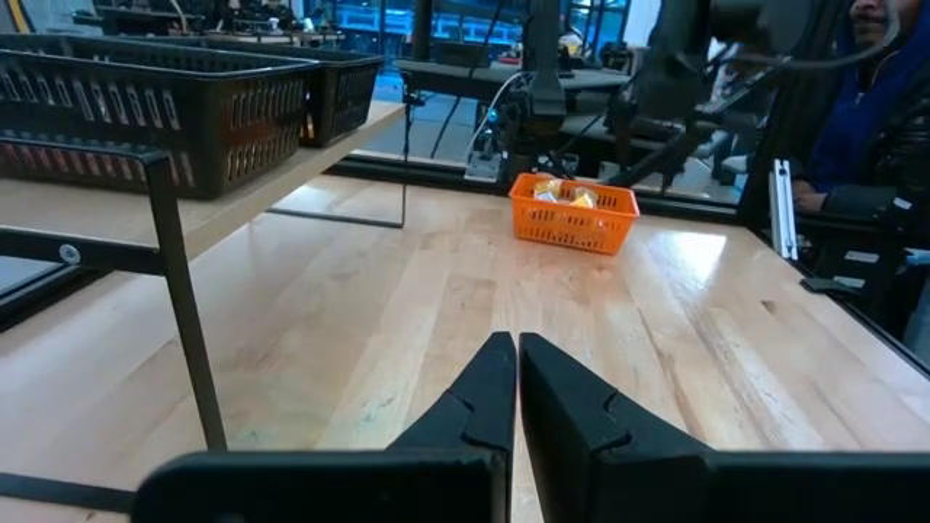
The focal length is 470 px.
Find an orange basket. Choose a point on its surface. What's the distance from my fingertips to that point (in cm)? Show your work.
Where the fingertips would meet: pixel (512, 348), depth ≈ 11.0 cm
Orange basket: pixel (589, 230), depth ≈ 56.6 cm
Ahead = object depth - fingertip depth = 56.6 - 11.0 = 45.6 cm
Right of the fingertips ≈ 13.5 cm
Down from the fingertips ≈ -6.2 cm
Distance = sqrt(ahead^2 + right^2 + down^2) = sqrt(45.6^2 + 13.5^2 + (-6.2)^2) = 48.0 cm
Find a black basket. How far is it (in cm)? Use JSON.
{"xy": [205, 103], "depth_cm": 18.2}
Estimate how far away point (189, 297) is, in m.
0.180
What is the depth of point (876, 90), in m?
0.728
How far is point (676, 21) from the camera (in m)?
0.450
